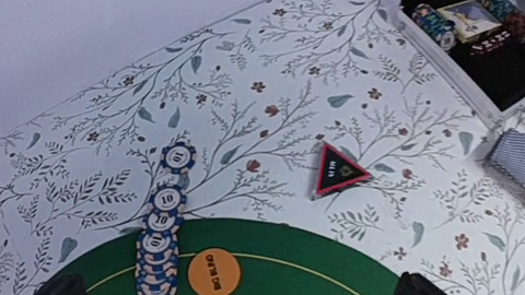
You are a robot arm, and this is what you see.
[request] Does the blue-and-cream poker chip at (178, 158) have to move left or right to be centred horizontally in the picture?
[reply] Right
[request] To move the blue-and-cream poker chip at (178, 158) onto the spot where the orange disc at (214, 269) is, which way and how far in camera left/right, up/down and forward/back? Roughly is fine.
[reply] Right: 43 mm, then down: 94 mm, then back: 79 mm
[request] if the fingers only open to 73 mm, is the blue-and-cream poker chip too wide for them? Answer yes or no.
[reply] No
